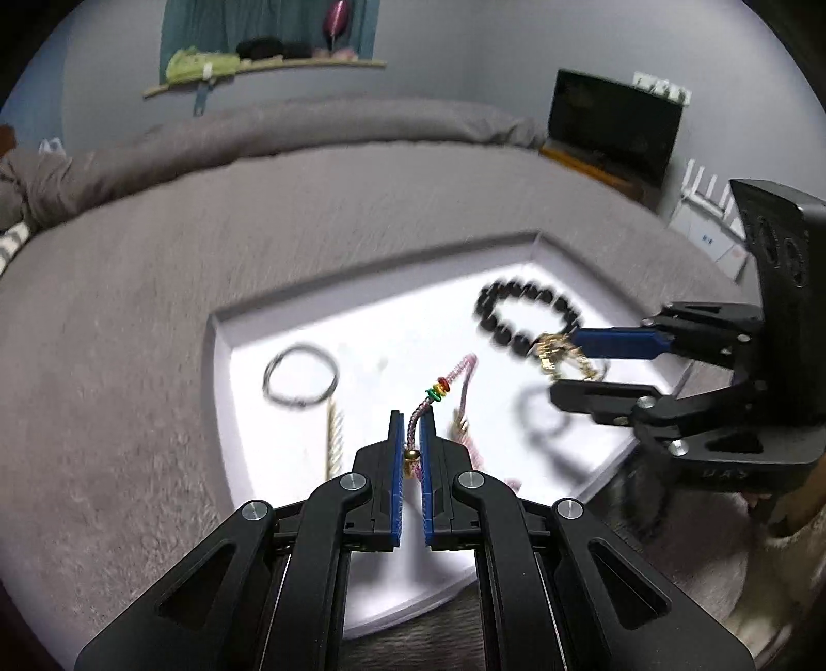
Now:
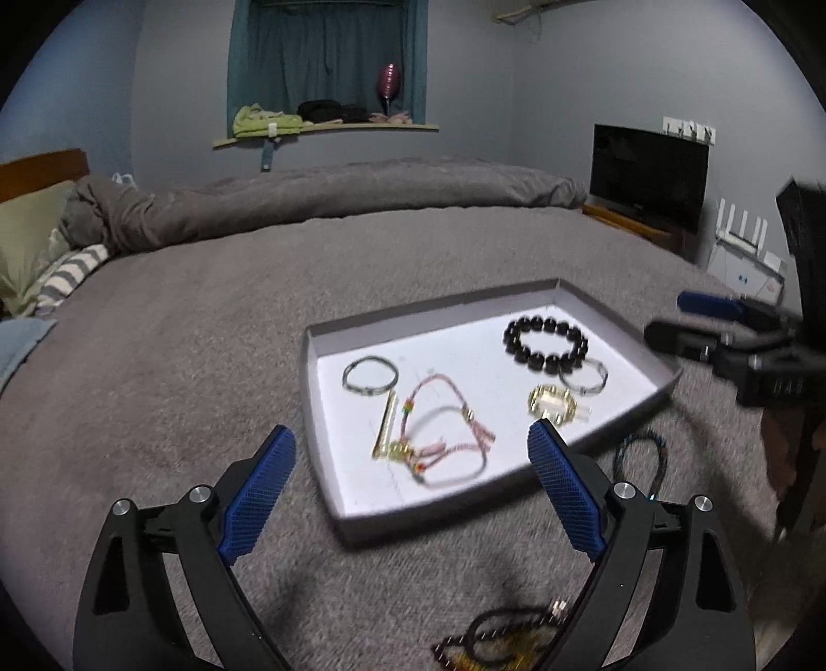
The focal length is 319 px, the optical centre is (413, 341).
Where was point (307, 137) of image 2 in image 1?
[244, 77]
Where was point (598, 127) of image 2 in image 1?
[561, 73]
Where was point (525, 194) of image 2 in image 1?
[480, 131]
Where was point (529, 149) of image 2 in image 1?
[482, 88]
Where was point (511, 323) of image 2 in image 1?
[484, 290]
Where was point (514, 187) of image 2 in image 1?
[468, 123]
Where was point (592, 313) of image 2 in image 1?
[578, 273]
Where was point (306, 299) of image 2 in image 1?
[220, 262]
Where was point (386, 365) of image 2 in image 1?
[321, 359]
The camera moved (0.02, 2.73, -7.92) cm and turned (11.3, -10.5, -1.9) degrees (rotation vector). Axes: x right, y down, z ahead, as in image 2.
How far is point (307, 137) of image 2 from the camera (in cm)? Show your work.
Same point in image 1: (244, 77)
Lens distortion: too large to triangulate
Estimated depth ≈ 173.6 cm
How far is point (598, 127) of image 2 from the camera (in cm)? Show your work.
Same point in image 1: (561, 73)
Lens distortion: too large to triangulate
Estimated depth ≈ 123.3 cm
